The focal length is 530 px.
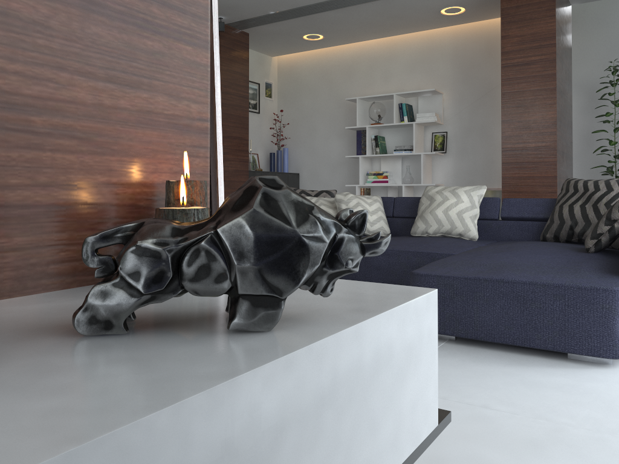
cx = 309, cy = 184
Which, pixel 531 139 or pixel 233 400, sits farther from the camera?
pixel 531 139

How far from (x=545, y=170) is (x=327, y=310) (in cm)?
446

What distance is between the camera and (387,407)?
595 millimetres

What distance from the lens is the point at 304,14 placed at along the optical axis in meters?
5.68

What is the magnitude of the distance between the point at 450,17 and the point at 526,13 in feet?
4.06

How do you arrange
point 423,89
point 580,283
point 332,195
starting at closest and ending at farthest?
point 580,283, point 332,195, point 423,89

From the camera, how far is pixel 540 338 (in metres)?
2.06

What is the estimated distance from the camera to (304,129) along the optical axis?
733 centimetres

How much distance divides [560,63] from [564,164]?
913 millimetres

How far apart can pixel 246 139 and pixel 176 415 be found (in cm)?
606

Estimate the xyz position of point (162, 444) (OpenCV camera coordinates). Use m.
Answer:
(-0.09, 0.16, 0.32)

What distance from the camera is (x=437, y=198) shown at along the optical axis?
12.8 ft

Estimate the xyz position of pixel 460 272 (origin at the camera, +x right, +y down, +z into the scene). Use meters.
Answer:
(0.66, 0.38, 2.33)

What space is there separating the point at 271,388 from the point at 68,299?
366 mm

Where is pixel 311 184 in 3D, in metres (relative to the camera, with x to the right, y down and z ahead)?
(0.03, 0.00, 7.25)

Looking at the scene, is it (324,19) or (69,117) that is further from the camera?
(324,19)

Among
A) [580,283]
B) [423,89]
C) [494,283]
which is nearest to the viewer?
[580,283]

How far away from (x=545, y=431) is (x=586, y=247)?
1.59 metres

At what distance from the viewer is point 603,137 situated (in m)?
5.26

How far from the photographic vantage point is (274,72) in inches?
297

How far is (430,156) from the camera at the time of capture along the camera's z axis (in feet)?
20.6

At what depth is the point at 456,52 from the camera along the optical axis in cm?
619

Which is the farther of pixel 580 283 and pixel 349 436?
pixel 580 283
